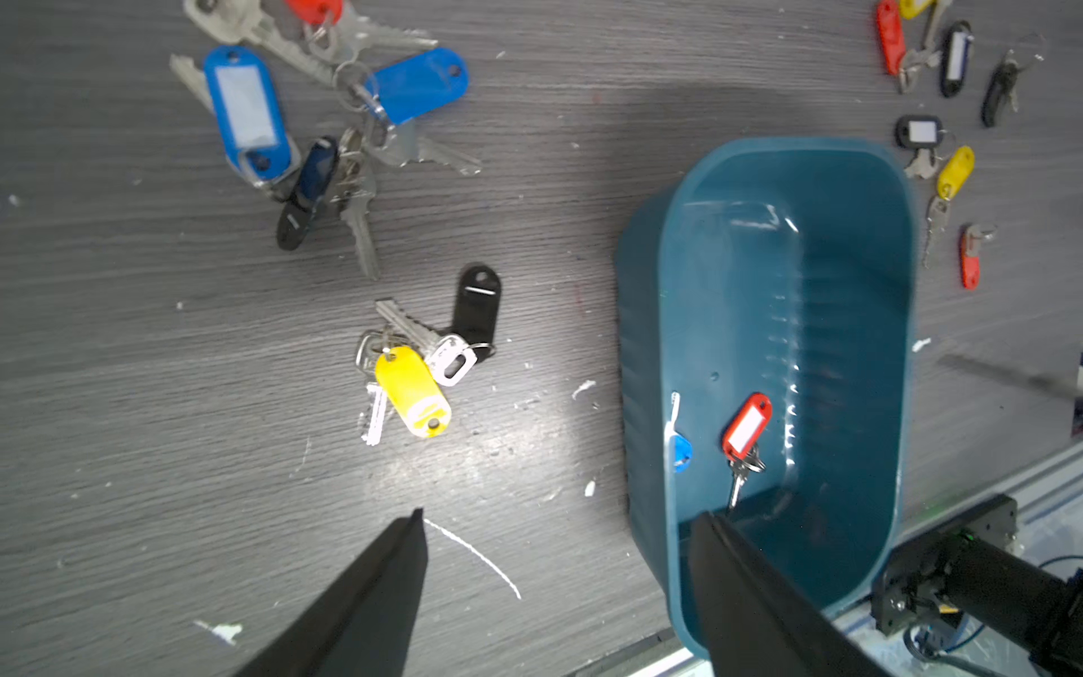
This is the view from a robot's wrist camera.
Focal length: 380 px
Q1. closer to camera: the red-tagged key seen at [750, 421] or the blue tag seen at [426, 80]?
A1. The blue tag

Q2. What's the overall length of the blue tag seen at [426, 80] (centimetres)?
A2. Around 4.4 cm

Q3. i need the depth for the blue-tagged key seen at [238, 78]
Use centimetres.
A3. Around 15.2 cm

